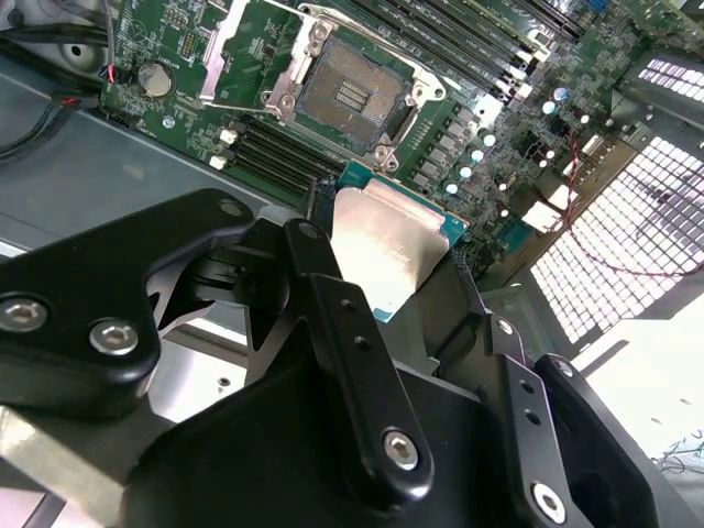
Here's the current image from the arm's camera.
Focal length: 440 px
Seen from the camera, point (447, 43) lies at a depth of 10 in.
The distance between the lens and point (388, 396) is 3 in.
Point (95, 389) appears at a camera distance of 2 in.
